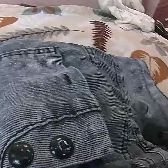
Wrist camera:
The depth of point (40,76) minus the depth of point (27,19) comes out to -0.27 m.
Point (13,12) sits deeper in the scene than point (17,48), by 0.27 m.
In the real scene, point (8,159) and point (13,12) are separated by 0.44 m, point to point.
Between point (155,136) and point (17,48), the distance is 0.16 m.
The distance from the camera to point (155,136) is 0.16 m.
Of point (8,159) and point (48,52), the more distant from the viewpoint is point (48,52).
